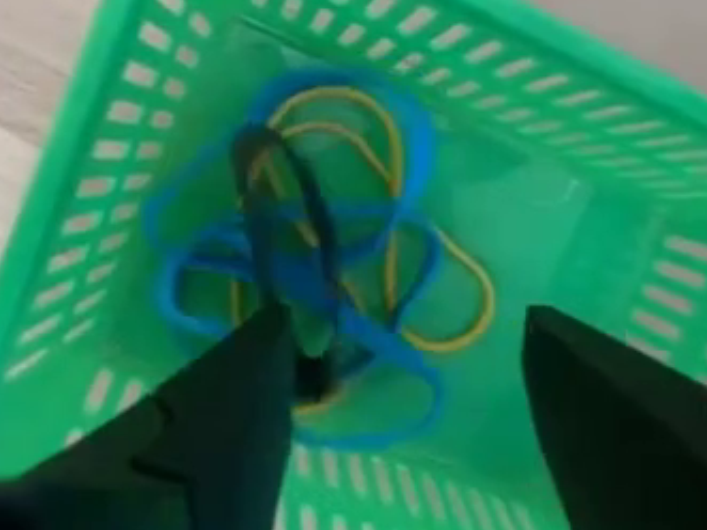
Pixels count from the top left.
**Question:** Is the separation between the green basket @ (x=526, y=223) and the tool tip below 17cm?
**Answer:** Yes

